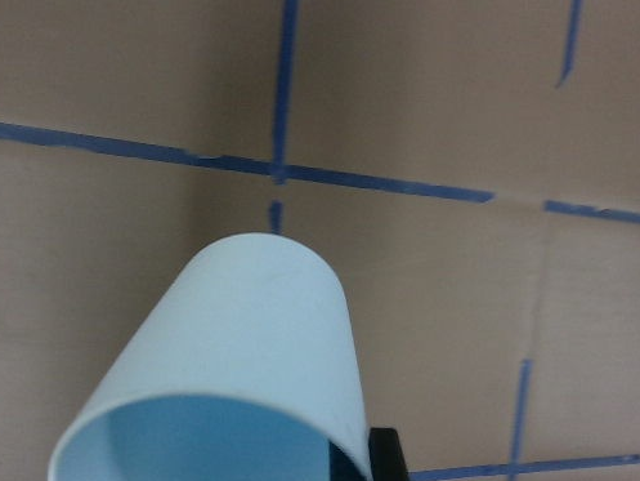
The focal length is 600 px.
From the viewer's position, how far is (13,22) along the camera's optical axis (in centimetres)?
34.7

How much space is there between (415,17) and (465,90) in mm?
69

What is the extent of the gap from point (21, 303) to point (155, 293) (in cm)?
8.1

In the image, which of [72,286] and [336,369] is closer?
[336,369]

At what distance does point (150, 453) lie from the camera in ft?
0.599

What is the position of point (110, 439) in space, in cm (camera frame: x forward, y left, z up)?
(17.1, 6.1, -5.7)

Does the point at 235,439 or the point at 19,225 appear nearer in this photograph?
the point at 235,439

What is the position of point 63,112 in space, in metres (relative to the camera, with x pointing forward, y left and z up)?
(0.363, 0.156, 0.077)

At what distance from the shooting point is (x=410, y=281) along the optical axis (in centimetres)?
46.9

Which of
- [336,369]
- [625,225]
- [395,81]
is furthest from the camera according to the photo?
[625,225]

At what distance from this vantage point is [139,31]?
14.71 inches

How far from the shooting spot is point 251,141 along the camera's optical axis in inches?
16.08

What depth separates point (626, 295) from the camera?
1.833ft

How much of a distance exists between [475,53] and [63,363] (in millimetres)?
372

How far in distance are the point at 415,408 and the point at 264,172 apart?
230mm

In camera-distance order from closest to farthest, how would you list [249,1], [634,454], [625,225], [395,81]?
1. [249,1]
2. [395,81]
3. [625,225]
4. [634,454]

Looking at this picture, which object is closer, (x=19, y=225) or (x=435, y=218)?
(x=19, y=225)

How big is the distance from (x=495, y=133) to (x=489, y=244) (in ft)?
0.294

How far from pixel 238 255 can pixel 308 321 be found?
4.0 centimetres

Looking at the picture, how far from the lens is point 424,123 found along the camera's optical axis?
456mm

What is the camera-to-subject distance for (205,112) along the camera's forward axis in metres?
0.395

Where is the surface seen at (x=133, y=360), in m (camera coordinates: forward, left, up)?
(0.149, 0.047, -0.030)

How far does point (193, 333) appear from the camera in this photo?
0.154m
